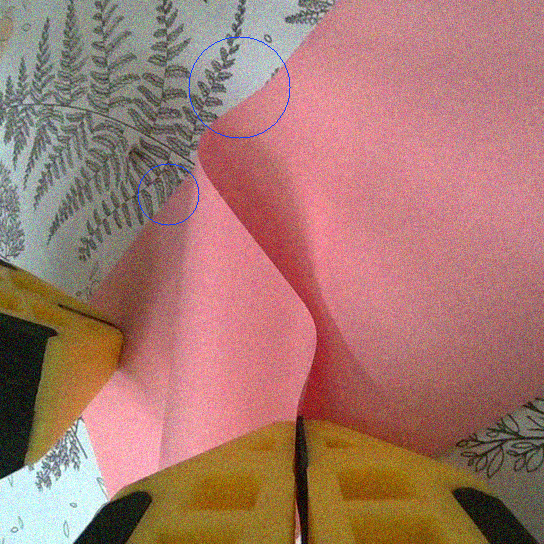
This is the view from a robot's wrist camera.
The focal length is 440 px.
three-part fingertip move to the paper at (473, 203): Right 0.034 meters, then up 0.047 meters, then forward 0.014 meters.
